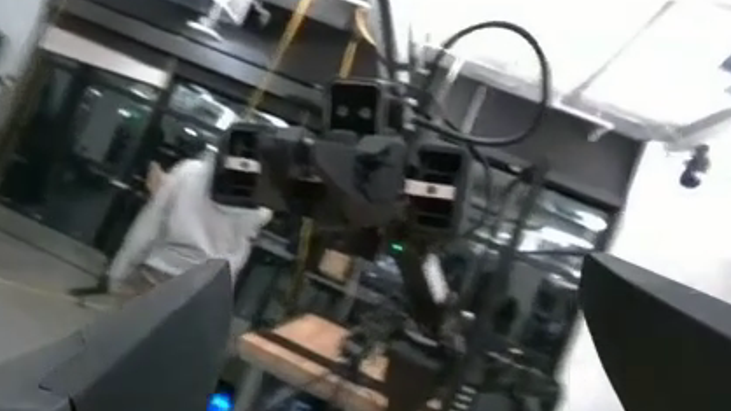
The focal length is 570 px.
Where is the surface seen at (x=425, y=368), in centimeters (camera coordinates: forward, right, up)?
(68.5, 7.1, -19.3)

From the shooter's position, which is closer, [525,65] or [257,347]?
[257,347]

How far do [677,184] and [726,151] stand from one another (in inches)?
16.53

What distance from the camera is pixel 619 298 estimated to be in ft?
0.309

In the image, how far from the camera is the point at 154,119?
5.052 meters

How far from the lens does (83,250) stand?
495.7cm

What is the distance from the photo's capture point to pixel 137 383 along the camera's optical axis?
7.1 centimetres

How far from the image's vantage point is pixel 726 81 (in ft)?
11.571

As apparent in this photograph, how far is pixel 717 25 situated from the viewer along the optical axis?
10.210 feet

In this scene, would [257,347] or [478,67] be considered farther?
[478,67]

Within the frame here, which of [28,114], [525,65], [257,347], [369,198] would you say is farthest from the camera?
[28,114]

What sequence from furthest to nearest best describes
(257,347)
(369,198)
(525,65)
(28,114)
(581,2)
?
(28,114) → (525,65) → (581,2) → (257,347) → (369,198)

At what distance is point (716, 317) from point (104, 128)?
5563mm

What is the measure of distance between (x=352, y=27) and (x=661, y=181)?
112.94 inches

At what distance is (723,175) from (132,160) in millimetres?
4943

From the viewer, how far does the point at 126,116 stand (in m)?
5.043

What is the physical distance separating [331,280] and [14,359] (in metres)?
1.781

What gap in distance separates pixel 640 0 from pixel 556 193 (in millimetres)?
1955

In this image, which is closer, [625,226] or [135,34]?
[625,226]

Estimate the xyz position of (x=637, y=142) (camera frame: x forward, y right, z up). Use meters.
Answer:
(4.758, 2.272, 0.530)

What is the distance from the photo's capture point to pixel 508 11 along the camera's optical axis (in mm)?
3745

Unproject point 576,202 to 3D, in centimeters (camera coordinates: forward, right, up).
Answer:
(479.3, 176.5, 3.3)

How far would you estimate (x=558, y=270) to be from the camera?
4720mm
